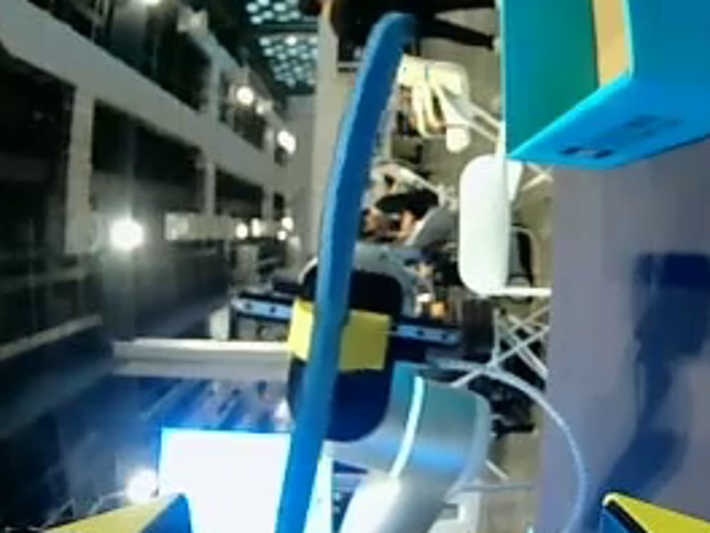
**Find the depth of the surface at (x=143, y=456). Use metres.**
around 6.69 meters

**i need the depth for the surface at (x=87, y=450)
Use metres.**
around 6.06 meters

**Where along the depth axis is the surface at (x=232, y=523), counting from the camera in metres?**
around 1.85 meters

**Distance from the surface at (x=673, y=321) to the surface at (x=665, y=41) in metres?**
around 0.30 meters

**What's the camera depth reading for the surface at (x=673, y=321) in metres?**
around 0.51 meters

